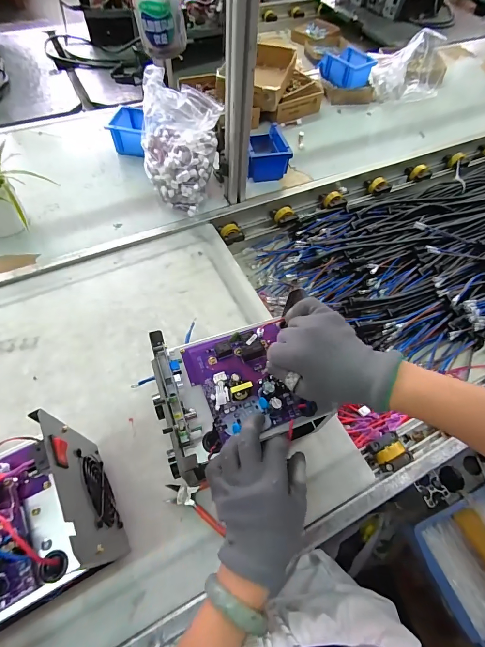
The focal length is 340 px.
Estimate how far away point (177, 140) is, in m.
0.649
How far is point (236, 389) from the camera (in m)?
0.373
